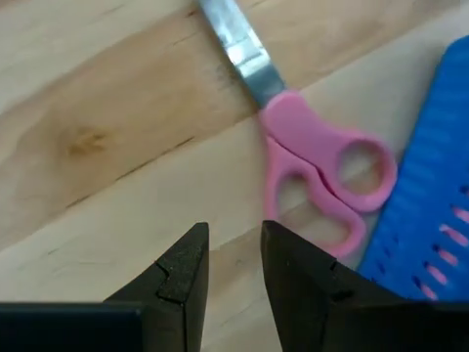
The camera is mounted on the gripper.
**Question:** Is the blue basket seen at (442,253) positioned less than 10cm from the arm's fingertips?
a) Yes
b) No
**Answer:** a) Yes

**Question:** Where is the pink scissors left-right relative to the gripper fingers, and how far?
a) left 3cm
b) right 3cm
**Answer:** b) right 3cm

**Question:** Estimate depth: the pink scissors.
a) 18cm
b) 12cm
**Answer:** b) 12cm

